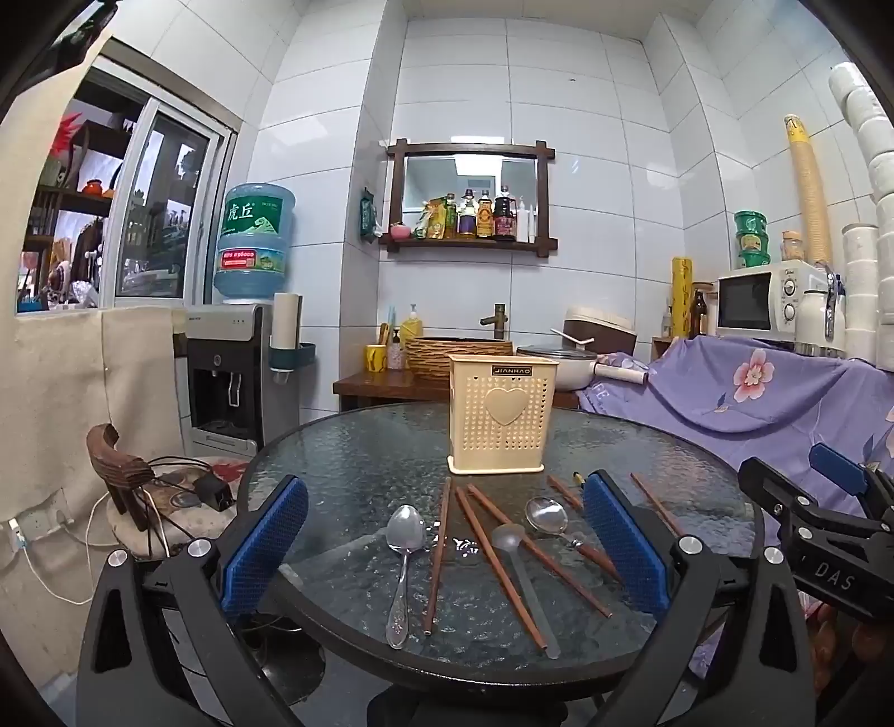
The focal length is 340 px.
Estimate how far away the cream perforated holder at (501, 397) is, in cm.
46.4
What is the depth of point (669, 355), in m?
1.14
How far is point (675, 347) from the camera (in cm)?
114.0
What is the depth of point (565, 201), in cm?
136.4
